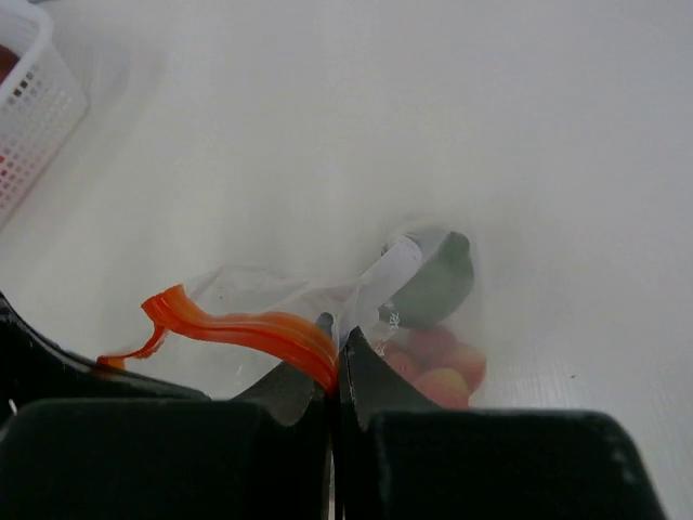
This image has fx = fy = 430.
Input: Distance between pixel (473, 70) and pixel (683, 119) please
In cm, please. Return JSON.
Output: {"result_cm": 19.2}
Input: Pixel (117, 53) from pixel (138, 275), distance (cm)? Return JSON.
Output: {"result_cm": 30.8}
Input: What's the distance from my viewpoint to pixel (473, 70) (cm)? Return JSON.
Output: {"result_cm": 42.7}
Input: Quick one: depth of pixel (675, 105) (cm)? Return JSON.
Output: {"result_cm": 37.9}
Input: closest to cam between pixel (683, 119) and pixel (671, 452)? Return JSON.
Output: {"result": "pixel (671, 452)"}
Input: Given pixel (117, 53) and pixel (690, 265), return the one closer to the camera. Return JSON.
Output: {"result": "pixel (690, 265)"}
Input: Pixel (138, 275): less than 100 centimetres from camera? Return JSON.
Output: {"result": true}
